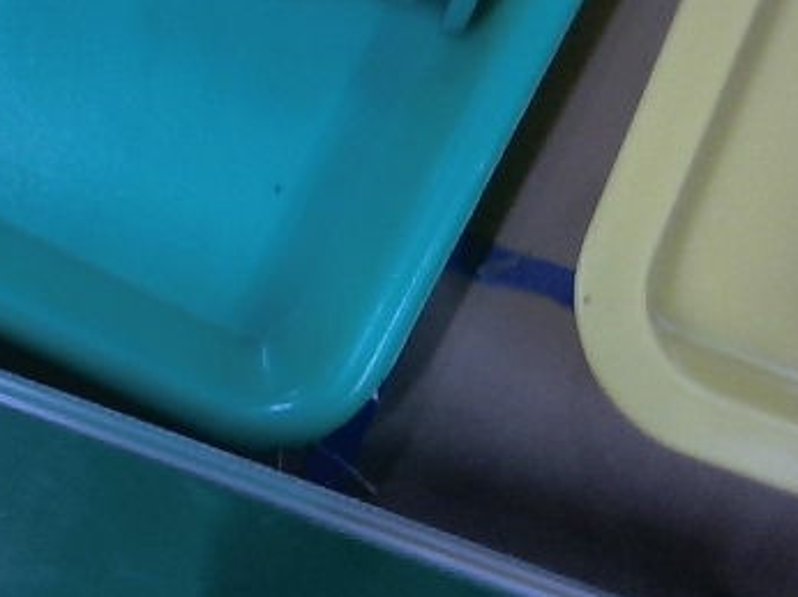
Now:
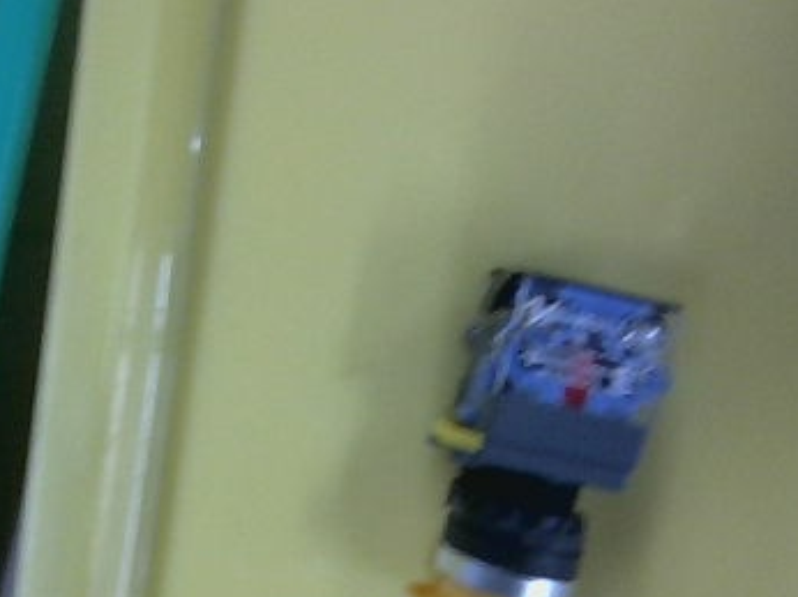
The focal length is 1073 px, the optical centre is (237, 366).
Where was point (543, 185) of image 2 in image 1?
out of view
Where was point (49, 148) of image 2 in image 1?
out of view
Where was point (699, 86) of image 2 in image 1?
out of view
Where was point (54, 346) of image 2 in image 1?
out of view
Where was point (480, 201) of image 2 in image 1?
out of view
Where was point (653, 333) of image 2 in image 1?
out of view
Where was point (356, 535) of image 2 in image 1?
out of view
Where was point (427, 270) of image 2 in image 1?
out of view
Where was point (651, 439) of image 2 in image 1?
out of view
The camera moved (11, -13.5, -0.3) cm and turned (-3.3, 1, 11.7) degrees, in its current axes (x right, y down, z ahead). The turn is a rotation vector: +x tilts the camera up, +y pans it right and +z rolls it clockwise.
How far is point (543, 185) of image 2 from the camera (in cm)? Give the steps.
Same point in image 1: out of view, so can't triangulate
Estimated depth ≈ 23.3 cm
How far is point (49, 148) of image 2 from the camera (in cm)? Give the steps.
Same point in image 1: out of view, so can't triangulate
Estimated depth ≈ 21.7 cm
